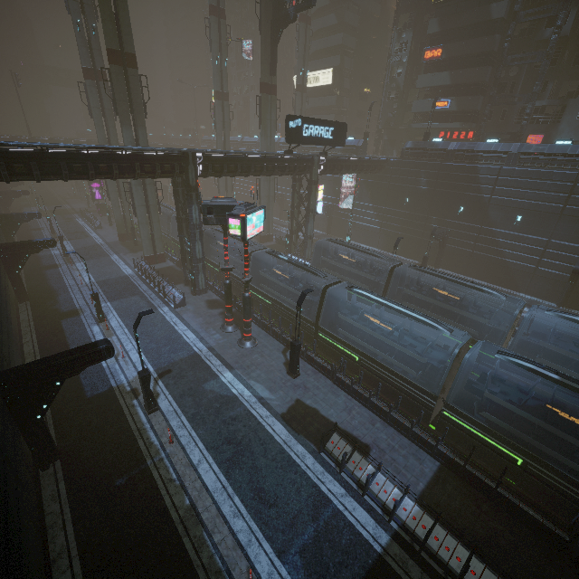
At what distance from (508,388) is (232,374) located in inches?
561

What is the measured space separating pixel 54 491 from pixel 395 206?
1597 inches

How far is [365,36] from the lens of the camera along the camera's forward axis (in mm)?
52906

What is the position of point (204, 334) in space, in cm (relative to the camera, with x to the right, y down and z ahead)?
(-623, 330, 2131)

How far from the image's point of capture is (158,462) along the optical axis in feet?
41.5

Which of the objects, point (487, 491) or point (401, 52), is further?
point (401, 52)

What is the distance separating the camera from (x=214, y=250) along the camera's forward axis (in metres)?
30.8

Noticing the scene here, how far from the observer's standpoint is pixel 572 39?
33.3 meters

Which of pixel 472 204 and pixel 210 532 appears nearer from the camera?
pixel 210 532

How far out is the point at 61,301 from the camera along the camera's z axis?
2447 cm

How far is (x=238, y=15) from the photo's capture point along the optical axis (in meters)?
70.6

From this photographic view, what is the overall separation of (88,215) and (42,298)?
2783cm

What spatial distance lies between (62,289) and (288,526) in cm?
2725

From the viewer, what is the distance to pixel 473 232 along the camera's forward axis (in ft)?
107

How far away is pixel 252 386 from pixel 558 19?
47842mm

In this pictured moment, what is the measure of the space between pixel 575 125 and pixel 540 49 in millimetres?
10459

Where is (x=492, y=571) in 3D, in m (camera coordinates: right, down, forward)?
(6.53, 9.06, 9.30)

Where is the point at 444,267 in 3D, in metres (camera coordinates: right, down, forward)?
(19.24, -2.75, 35.91)

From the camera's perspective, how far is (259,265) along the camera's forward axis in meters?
24.8

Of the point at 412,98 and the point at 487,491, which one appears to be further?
the point at 412,98

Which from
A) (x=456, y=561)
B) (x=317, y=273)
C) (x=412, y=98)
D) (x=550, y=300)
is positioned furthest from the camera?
(x=412, y=98)

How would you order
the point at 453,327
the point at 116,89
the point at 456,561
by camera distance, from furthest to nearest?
the point at 116,89
the point at 453,327
the point at 456,561

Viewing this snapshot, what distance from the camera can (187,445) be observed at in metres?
13.4
